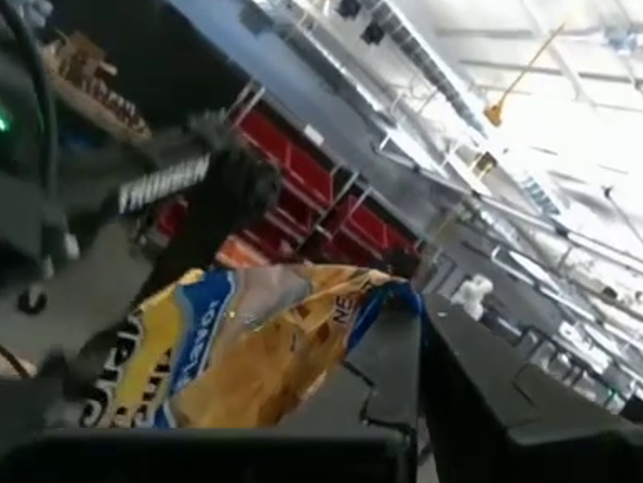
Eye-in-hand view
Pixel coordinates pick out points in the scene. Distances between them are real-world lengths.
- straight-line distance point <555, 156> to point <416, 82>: 5ft
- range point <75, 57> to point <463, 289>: 9ft
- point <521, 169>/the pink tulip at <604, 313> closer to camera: not in frame
